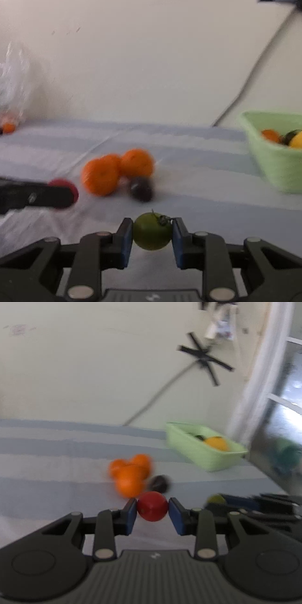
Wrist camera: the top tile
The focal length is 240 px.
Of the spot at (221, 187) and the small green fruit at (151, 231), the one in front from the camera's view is the small green fruit at (151, 231).
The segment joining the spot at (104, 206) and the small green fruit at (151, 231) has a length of 11 centimetres.
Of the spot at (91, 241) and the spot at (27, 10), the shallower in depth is the spot at (91, 241).
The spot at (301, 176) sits 20 centimetres from the camera.
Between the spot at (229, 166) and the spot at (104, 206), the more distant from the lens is the spot at (229, 166).
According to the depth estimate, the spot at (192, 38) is 41 centimetres from the camera.
